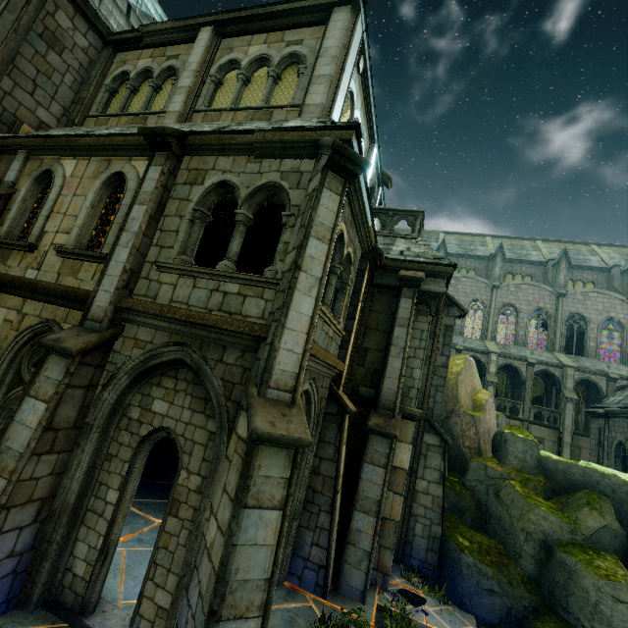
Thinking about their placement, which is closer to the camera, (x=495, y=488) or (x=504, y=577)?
(x=504, y=577)

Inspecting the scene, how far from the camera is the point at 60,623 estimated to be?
4.68 m

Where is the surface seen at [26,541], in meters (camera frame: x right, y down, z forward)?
(-4.33, 3.43, 4.74)

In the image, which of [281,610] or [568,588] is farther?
[568,588]

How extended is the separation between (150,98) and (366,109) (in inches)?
275

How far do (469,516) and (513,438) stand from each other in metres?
2.90

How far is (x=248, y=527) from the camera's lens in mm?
3648

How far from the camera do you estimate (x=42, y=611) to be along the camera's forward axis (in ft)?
15.8

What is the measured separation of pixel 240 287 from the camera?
5.18 m

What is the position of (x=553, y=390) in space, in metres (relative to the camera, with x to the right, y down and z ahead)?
(22.78, 7.22, 29.81)

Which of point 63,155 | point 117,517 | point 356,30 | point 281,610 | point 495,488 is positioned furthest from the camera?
point 495,488

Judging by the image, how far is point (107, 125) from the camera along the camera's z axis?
986 centimetres

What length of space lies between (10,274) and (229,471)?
6388 millimetres

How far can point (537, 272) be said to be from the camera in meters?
36.7

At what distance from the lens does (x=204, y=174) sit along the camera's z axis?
6129mm

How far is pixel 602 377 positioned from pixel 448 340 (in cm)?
2699

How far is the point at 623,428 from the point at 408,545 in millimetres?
15185

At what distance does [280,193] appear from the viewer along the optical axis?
5.66 meters

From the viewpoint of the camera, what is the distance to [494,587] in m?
7.69

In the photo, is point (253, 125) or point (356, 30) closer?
point (253, 125)

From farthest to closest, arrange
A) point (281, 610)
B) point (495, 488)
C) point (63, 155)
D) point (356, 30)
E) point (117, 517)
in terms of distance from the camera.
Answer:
point (495, 488) > point (356, 30) > point (63, 155) > point (281, 610) > point (117, 517)

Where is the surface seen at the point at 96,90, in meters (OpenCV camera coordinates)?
(-7.26, -7.46, 10.49)

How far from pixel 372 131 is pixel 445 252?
27976 millimetres
